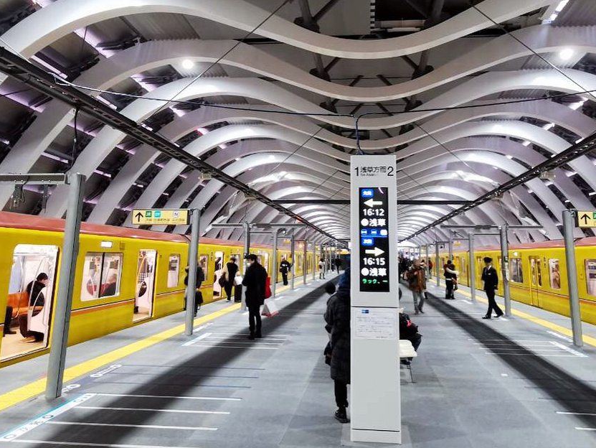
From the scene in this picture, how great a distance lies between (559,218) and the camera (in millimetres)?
30481

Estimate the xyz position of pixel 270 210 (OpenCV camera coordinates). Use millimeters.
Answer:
(-2442, -1498, 41638)

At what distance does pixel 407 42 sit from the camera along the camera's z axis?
1064cm

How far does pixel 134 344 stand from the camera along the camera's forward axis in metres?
10.9

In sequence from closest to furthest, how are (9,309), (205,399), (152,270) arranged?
(205,399) → (9,309) → (152,270)

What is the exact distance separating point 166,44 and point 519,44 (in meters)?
10.4

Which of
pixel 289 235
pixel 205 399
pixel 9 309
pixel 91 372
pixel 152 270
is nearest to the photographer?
pixel 205 399

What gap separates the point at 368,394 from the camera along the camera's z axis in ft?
17.9

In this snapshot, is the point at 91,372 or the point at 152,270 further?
the point at 152,270

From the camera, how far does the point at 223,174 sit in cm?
1510

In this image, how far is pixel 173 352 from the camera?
1017 cm

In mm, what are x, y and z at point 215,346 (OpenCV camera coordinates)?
(-1823, 2665, 10803)

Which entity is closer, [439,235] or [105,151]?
[105,151]

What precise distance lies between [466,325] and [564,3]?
9561mm

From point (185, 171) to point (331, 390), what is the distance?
67.7ft

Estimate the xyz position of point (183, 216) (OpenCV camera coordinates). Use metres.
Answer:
(-3.56, -0.33, 14.61)

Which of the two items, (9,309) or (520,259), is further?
(520,259)

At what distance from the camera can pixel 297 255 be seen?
1735 inches

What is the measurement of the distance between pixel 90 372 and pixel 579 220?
15135 mm

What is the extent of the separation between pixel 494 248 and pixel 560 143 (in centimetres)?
869

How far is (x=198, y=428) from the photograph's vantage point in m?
5.87

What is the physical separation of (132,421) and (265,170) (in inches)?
1018

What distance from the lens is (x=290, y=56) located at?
14.5 m
